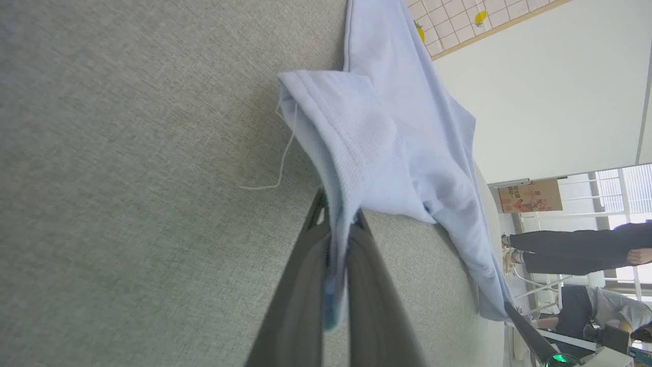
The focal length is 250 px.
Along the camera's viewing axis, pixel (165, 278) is 0.117 m out.
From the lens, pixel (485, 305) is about 0.401 m away.
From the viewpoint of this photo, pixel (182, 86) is 0.128 m away.
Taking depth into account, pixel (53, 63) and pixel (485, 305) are 0.552 m apart.
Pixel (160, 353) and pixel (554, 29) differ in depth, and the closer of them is pixel (160, 353).
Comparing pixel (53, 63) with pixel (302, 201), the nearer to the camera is pixel (53, 63).
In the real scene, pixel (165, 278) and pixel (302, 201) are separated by 0.089 m, point to point.
